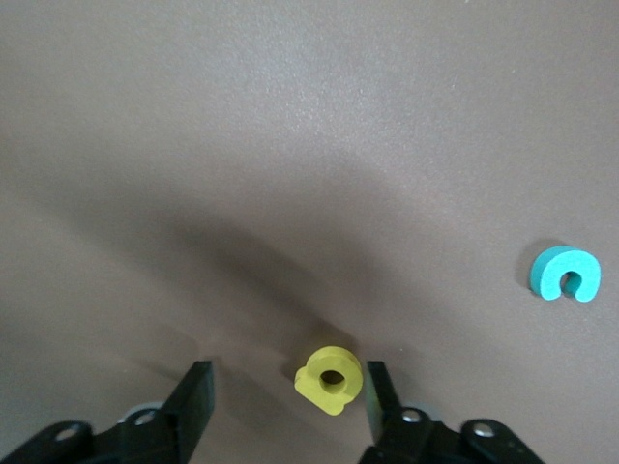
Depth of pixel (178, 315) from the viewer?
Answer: 0.155 m
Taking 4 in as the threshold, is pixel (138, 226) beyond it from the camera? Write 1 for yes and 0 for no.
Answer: 1
